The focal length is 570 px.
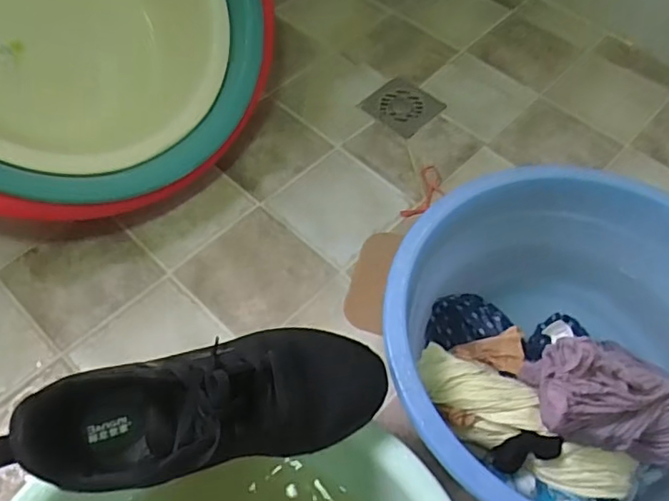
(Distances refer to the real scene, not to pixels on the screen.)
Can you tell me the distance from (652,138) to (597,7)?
29.8 cm

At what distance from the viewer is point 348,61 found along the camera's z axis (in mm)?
940

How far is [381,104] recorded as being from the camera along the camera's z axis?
2.944 ft

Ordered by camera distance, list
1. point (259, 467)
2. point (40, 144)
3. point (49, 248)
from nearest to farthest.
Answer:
point (259, 467)
point (49, 248)
point (40, 144)

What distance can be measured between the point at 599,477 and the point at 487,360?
0.467ft

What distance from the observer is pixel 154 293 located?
698 mm

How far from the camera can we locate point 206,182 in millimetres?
796

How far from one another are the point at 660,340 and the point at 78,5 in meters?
0.837

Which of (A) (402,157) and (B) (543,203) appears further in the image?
(A) (402,157)

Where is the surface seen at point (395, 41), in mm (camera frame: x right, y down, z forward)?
(103, -355, 971)

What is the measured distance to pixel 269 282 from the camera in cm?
71.4

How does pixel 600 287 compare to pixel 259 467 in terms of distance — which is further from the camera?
pixel 600 287

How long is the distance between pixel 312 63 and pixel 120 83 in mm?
299

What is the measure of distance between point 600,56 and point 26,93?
2.937 feet

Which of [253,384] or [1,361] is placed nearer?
[253,384]

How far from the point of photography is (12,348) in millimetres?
657

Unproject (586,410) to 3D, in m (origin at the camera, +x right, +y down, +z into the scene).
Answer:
(0.196, 0.125, 0.448)

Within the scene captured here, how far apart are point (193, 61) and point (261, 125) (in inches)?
5.60

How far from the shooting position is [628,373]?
45.0cm

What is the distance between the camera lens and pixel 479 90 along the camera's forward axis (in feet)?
2.994

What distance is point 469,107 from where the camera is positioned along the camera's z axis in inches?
35.23

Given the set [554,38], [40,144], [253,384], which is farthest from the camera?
[554,38]

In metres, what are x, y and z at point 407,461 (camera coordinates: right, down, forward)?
(0.060, 0.173, 0.471)
